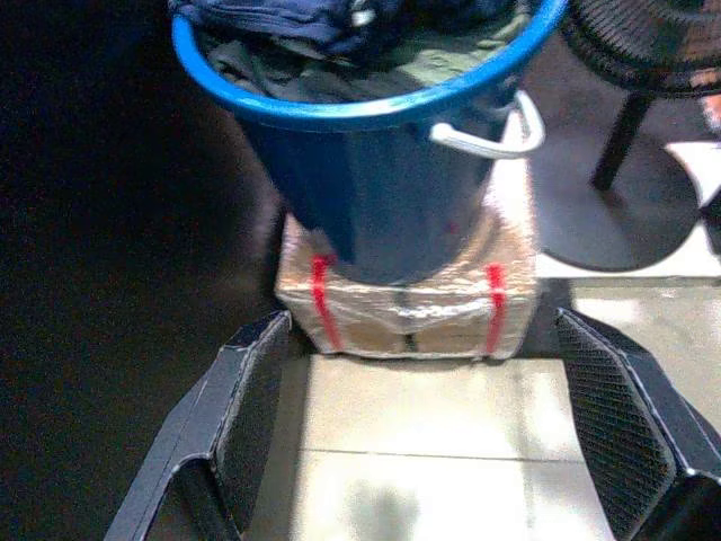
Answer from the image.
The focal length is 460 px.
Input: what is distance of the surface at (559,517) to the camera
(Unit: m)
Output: 0.67 m
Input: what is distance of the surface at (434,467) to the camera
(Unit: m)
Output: 0.72 m
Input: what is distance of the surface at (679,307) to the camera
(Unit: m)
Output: 0.81 m
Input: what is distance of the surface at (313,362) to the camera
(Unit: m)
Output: 0.81 m
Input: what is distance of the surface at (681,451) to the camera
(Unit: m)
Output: 0.07 m
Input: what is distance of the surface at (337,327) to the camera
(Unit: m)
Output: 0.66 m
